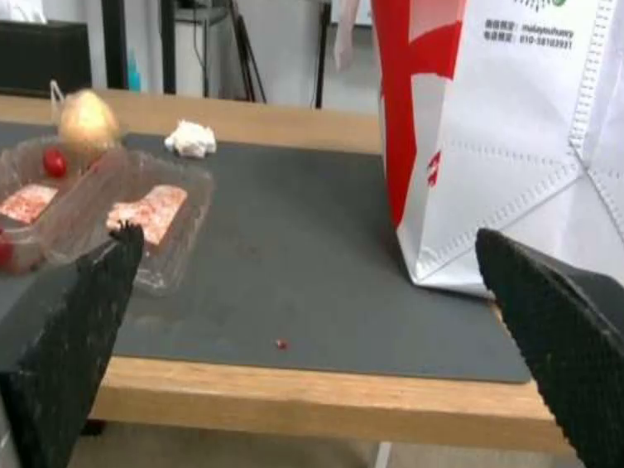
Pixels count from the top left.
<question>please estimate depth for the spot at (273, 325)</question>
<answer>29.6 cm</answer>
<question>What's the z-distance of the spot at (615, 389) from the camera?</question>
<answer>8.0 cm</answer>
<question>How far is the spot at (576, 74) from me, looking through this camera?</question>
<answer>27.7 cm</answer>
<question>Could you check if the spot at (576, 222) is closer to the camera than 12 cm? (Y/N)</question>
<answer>N</answer>
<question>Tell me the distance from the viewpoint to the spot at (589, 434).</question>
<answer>8.6 cm</answer>
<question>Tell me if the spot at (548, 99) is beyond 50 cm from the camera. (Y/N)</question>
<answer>N</answer>
